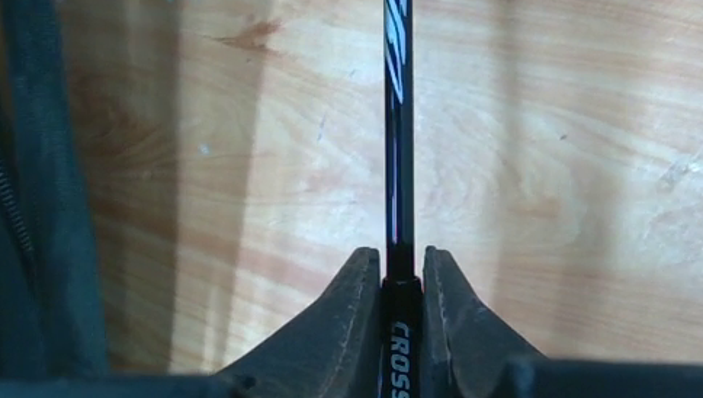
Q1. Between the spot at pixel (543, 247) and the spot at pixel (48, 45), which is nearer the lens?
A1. the spot at pixel (543, 247)

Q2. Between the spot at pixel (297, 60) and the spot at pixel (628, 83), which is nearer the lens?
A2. the spot at pixel (628, 83)

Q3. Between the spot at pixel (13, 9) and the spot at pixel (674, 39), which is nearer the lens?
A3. the spot at pixel (674, 39)

